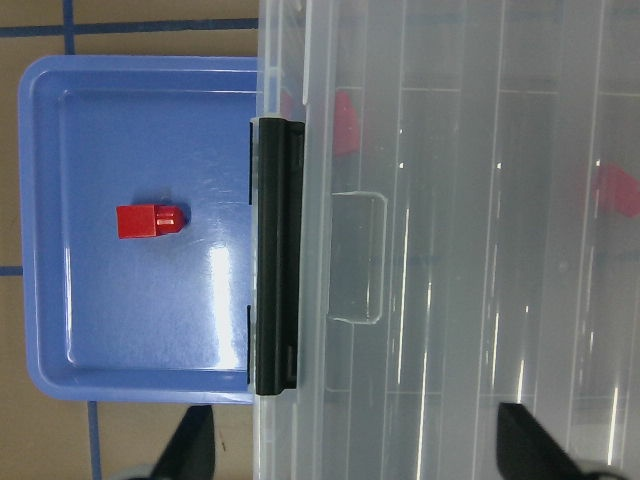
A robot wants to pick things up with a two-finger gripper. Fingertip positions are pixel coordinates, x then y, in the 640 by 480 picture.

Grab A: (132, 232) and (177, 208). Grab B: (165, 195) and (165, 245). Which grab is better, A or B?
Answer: B

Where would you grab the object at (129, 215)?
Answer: [[154, 194], [155, 246]]

